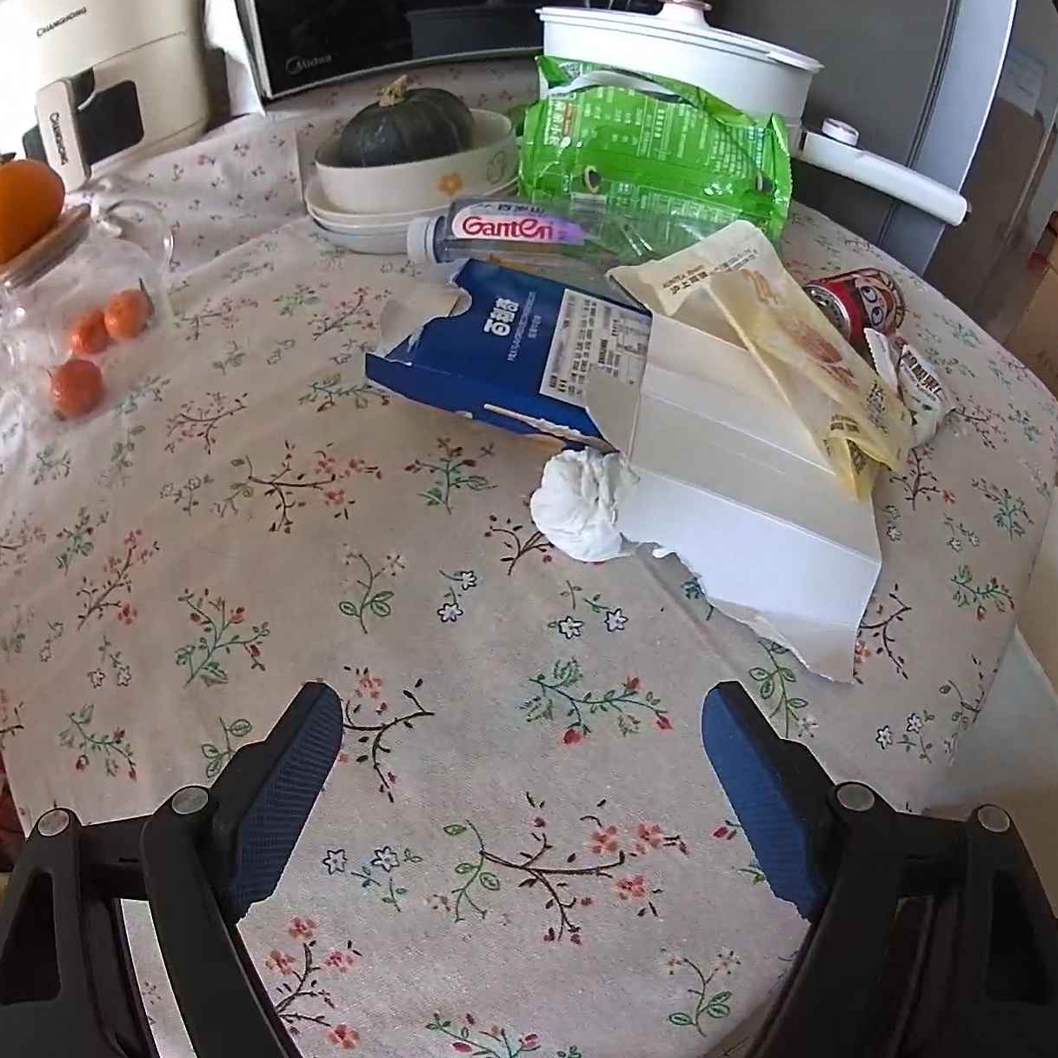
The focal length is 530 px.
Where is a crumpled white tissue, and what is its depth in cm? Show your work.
Pixel: (583, 505)
Edges: (572, 558), (586, 450)
Size in the image = √((586 - 572)² + (558 - 450)²) = 109 px
Physical size ≈ 4.2 cm
Distance from the camera = focal length × physical size / size in the image = 530 × 4.2 / 109 = 20.4 cm
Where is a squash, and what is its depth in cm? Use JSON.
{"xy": [410, 149], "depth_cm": 28.2}
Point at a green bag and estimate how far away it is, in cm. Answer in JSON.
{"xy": [647, 159], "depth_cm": 27.6}
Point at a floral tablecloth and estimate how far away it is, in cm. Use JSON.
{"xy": [386, 618], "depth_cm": 20.4}
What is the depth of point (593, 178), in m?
0.290
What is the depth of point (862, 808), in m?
0.065
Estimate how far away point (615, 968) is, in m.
0.137
